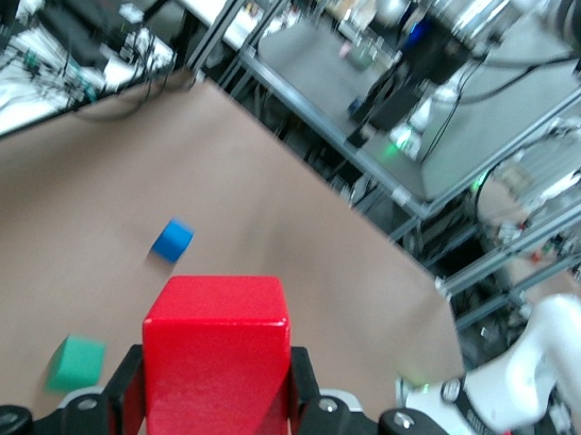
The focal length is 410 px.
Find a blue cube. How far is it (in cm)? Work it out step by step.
Pixel: (172, 240)
Edge pixels: (162, 256), (184, 225)
Size in the image = √((184 − 162)² + (256 − 225)²) = 38 px
Actual size ≈ 6.9 cm
Depth = focal length × actual size ÷ size in the image = 410 × 6.9 ÷ 38 = 74.4 cm
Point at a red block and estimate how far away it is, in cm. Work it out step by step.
Pixel: (216, 361)
Edge pixels: (144, 363), (289, 363)
Size in the image = 289 − 144 = 145 px
Actual size ≈ 5.0 cm
Depth = focal length × actual size ÷ size in the image = 410 × 5.0 ÷ 145 = 14.1 cm
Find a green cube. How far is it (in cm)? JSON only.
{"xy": [77, 363], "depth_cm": 49.6}
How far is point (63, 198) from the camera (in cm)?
70.1
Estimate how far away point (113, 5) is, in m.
1.162
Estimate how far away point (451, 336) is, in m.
1.268
